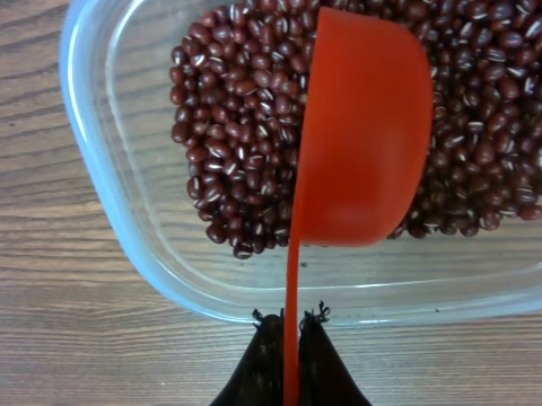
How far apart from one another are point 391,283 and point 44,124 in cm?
19.6

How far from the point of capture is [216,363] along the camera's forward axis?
0.806 feet

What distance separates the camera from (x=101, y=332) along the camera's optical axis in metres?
0.248

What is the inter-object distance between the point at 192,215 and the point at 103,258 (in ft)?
0.214

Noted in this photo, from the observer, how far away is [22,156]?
197 mm

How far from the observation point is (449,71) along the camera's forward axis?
0.126 meters

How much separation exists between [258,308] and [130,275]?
0.078 meters

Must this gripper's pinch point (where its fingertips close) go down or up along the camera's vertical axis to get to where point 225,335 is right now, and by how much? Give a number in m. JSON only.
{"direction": "down", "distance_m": 0.049}

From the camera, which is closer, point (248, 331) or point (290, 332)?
point (290, 332)

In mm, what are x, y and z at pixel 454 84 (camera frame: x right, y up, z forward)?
(66, 43, 126)

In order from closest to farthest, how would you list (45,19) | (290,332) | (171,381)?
(290,332) → (45,19) → (171,381)

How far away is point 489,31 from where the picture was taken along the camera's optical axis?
11.5 cm

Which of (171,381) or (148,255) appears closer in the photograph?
(148,255)

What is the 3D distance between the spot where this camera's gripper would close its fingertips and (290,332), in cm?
2.1

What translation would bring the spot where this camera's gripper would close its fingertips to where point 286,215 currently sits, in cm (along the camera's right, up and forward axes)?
(-0.1, 2.9, 4.7)

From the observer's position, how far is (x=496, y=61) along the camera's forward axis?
0.119 m

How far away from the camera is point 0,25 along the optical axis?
0.169m

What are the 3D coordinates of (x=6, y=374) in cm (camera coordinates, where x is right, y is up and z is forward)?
(-19.2, -12.6, 28.2)

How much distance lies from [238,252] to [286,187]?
0.031m

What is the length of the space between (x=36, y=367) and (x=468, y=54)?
1.070 feet

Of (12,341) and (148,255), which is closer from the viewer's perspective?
(148,255)

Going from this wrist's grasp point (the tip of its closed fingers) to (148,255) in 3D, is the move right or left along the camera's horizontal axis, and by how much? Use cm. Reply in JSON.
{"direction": "left", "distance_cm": 4.6}

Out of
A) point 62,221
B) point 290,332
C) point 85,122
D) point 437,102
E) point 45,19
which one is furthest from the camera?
point 62,221

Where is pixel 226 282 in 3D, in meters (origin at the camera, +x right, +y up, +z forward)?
(-0.025, -0.046, 0.214)

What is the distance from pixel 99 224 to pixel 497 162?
19.6cm

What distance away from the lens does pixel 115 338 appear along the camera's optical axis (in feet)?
0.816

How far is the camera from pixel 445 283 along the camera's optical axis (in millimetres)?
193
